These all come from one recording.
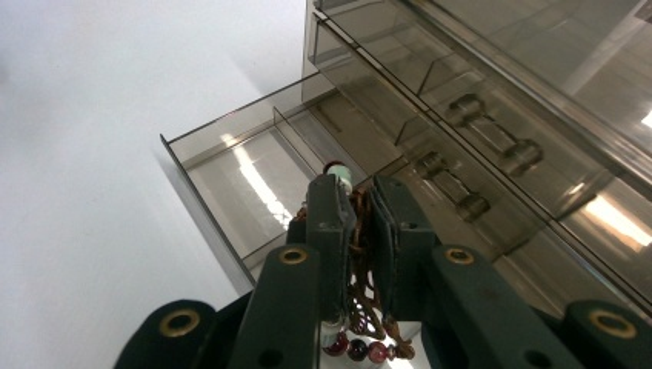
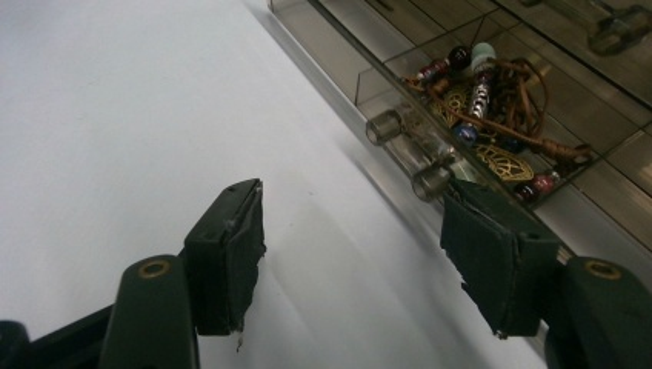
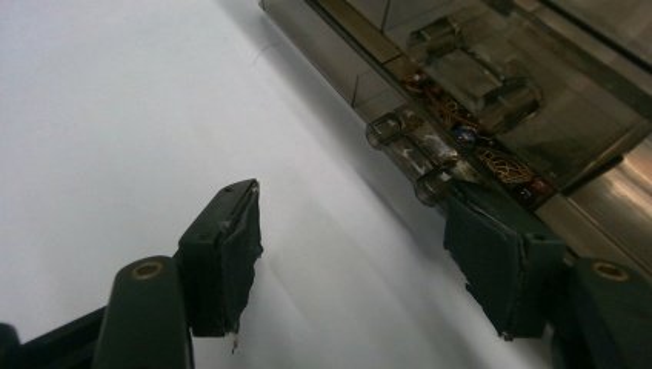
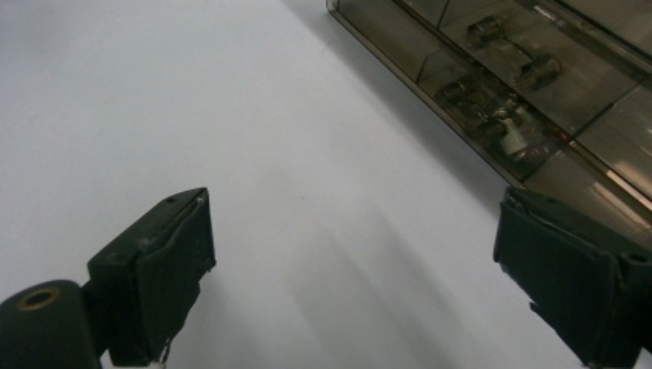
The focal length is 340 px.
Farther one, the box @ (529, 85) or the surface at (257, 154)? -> the surface at (257, 154)
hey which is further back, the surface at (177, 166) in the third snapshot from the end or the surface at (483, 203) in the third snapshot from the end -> the surface at (177, 166) in the third snapshot from the end
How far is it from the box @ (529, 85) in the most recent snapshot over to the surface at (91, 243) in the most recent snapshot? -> 178 millimeters
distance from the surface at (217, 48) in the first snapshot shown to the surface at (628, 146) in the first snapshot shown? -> 253 millimeters
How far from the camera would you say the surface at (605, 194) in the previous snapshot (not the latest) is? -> 76 millimeters
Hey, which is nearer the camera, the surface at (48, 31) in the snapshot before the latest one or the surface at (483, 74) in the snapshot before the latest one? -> the surface at (483, 74) in the snapshot before the latest one
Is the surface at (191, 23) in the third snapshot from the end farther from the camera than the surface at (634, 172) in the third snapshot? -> yes
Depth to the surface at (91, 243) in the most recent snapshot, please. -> 136 millimeters
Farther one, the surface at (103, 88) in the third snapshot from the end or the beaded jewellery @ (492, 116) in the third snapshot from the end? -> the surface at (103, 88) in the third snapshot from the end
